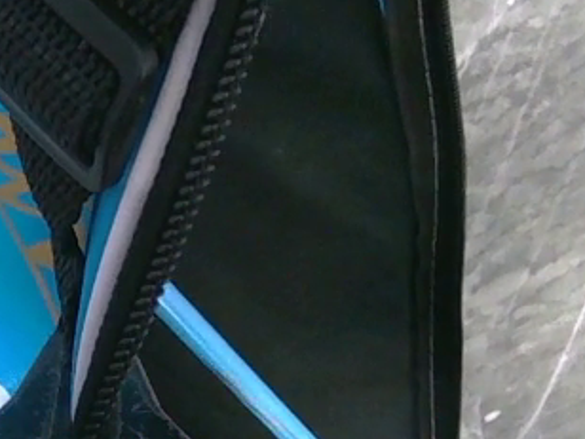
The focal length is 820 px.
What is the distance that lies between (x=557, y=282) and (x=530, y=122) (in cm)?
8.2

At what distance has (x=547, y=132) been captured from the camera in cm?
33.7

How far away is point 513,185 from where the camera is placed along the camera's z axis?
343 millimetres

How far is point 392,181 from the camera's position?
0.934 feet

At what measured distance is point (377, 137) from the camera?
277 millimetres

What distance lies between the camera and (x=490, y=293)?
0.36 meters

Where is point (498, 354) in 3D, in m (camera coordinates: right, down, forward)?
(0.089, 0.060, 0.385)

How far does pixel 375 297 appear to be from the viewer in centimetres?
29.8

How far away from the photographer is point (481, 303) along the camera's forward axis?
14.37 inches

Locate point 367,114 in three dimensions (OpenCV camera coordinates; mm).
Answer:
(22, -33, 273)

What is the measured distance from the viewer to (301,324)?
29.4 cm

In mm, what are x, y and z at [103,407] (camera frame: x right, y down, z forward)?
(-24, 24, 100)

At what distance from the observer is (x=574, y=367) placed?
410 millimetres
